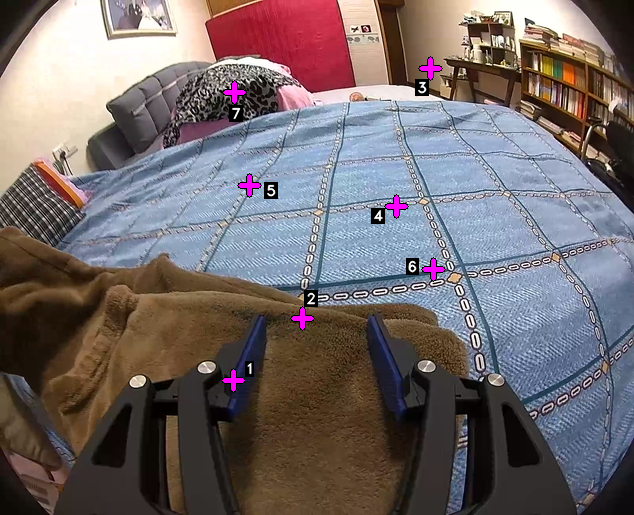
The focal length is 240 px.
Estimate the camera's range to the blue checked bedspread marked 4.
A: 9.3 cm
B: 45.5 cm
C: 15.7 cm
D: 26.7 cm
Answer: D: 26.7 cm
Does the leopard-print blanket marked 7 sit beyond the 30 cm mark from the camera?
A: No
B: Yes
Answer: B: Yes
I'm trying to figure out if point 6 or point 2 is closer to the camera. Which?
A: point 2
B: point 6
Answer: A: point 2
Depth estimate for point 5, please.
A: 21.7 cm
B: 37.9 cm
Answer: B: 37.9 cm
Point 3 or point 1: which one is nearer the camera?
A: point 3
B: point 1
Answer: B: point 1
